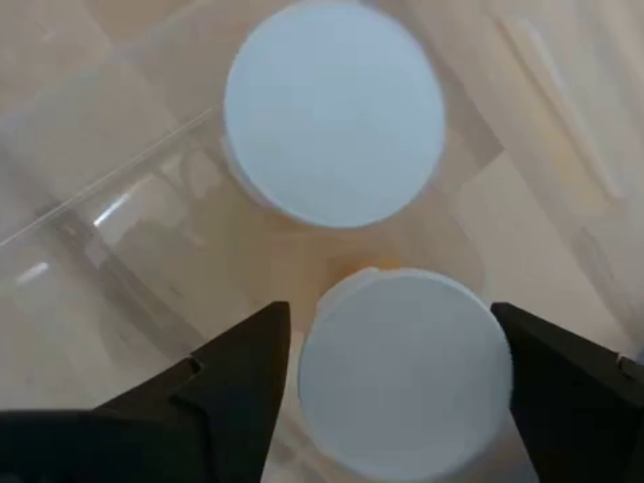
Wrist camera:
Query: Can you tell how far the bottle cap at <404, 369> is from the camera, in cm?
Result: Approximately 8.4 cm.
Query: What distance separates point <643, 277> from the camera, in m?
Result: Maybe 0.183 m.
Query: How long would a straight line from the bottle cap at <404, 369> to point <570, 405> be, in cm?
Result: They're about 3.0 cm apart.
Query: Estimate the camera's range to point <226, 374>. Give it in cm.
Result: Roughly 6.9 cm.
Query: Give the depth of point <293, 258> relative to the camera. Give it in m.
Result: Depth: 0.157 m.
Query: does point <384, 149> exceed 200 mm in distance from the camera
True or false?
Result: False.
